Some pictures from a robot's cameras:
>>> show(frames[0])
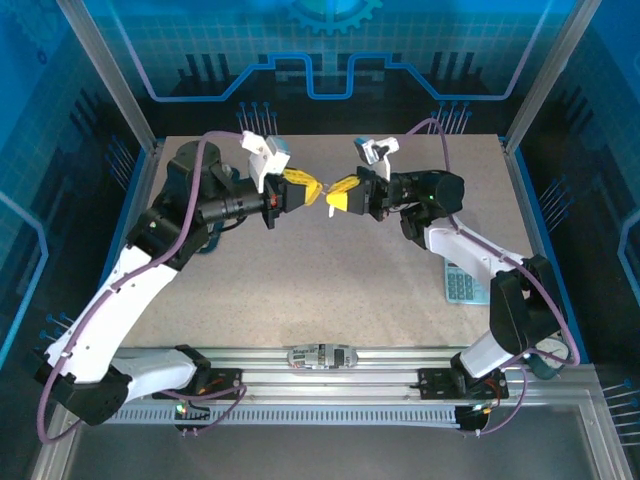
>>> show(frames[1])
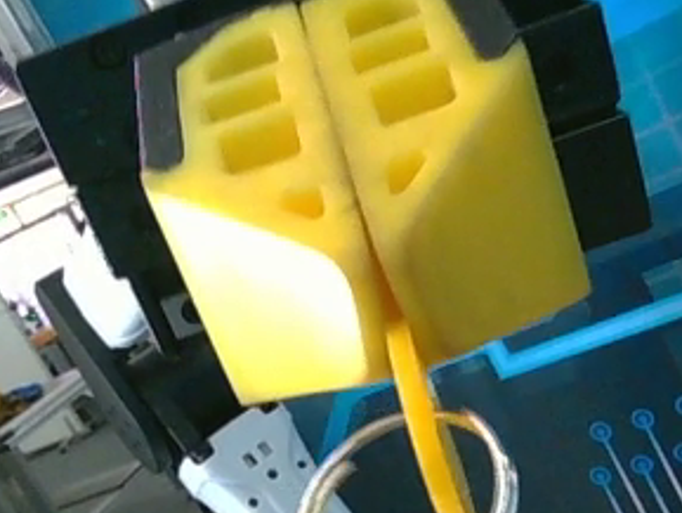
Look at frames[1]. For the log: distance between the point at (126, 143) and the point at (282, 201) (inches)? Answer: 2.7 in
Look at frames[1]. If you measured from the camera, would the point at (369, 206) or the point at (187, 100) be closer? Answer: the point at (369, 206)
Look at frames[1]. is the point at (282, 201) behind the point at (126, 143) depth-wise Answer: no
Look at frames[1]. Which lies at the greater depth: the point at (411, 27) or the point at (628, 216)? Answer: the point at (628, 216)
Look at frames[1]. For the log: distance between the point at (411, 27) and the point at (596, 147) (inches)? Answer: 2.3 in
